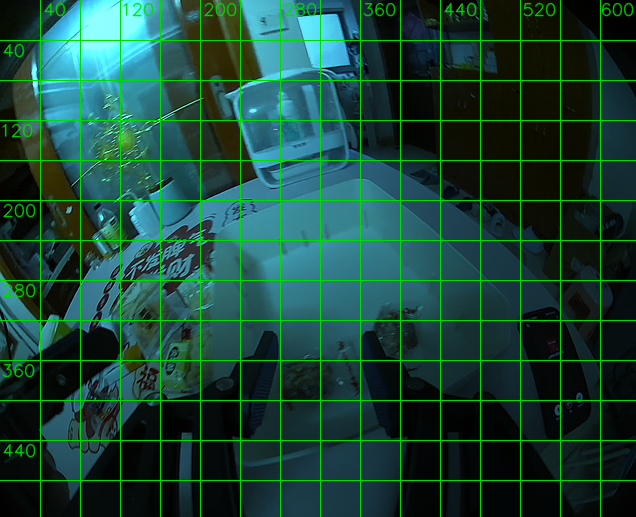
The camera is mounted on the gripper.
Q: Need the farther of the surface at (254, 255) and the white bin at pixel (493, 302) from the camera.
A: surface at (254, 255)
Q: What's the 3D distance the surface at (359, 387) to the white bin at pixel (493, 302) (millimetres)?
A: 154
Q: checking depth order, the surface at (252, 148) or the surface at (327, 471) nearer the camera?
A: surface at (327, 471)
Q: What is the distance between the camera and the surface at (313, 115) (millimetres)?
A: 507
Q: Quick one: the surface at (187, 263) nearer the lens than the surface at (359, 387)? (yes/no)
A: no
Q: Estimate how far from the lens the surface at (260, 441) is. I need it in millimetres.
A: 177
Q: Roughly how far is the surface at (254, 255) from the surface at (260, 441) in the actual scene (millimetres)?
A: 282
